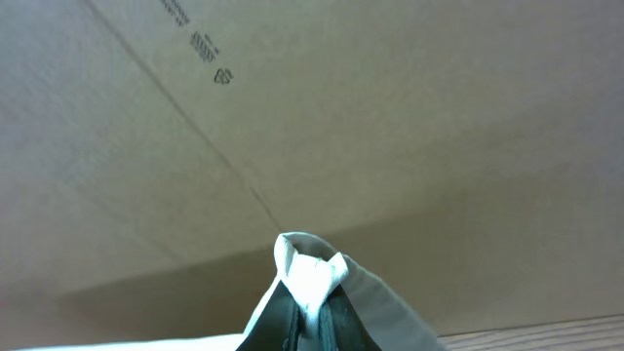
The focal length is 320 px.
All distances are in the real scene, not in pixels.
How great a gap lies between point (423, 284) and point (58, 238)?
0.458 meters

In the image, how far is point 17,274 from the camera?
435 mm

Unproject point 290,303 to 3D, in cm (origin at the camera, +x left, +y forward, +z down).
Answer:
(0.4, 7.2, 2.9)

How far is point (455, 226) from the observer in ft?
1.095

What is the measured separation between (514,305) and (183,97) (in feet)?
1.636

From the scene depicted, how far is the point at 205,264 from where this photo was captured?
0.403 meters

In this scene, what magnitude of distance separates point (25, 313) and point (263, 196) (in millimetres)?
523

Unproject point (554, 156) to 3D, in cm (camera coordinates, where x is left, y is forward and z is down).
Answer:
(-20.6, 26.4, -1.5)

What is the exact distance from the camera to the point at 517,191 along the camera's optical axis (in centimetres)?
29.3

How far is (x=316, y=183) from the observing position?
0.297 meters

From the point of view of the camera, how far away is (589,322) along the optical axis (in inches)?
17.39

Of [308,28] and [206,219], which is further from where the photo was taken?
[206,219]

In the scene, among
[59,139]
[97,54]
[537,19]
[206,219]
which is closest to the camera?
[537,19]

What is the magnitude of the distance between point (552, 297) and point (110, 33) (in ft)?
1.876

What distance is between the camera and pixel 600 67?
21.2 centimetres

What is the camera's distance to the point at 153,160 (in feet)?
0.935

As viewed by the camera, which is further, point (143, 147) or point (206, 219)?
point (206, 219)

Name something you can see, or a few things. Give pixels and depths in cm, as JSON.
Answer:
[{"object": "brown cardboard wall", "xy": [391, 116], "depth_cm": 24.6}]
